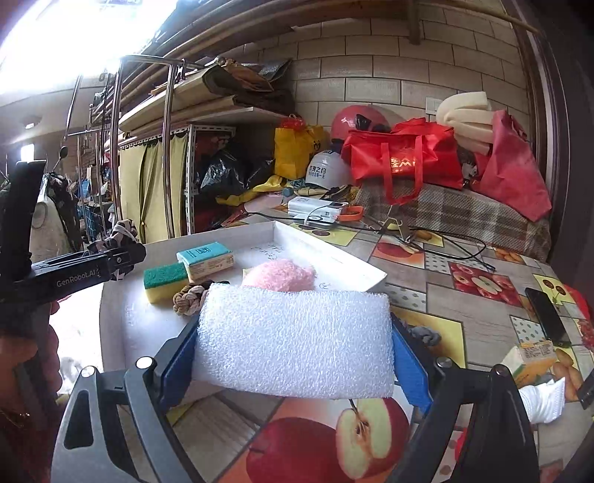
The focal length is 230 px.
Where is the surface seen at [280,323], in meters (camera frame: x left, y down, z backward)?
(0.006, 0.031, -0.097)

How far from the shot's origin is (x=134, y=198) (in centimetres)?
127.4

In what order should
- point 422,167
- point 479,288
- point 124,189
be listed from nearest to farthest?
point 479,288 < point 422,167 < point 124,189

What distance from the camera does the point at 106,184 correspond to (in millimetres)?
2042

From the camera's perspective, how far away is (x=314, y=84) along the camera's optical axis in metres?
0.958

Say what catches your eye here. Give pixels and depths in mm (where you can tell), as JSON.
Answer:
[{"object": "green-and-yellow sponge", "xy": [165, 284], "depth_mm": 237}, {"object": "braided rope knot", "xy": [189, 295]}, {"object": "teal-topped pack", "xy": [206, 260], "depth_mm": 296}, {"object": "white foam sheet", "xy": [297, 338], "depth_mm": 93}, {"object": "pink fluffy ball", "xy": [280, 275], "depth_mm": 203}, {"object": "white power bank", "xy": [319, 214]}]

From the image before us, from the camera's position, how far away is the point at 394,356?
0.287 ft

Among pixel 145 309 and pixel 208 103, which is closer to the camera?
pixel 145 309

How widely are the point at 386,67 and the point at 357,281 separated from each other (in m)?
1.084

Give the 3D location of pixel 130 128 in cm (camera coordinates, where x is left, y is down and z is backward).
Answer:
(102.9, -77.5, -100.3)

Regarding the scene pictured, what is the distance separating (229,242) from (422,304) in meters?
0.320

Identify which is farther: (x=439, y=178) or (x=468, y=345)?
(x=439, y=178)

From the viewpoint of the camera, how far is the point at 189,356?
81mm

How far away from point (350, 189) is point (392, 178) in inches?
9.06

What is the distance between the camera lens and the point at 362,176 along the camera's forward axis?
0.692m

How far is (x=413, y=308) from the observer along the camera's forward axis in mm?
265

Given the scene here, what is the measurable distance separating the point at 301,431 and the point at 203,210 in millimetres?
1130

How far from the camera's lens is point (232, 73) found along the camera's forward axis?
0.684 meters
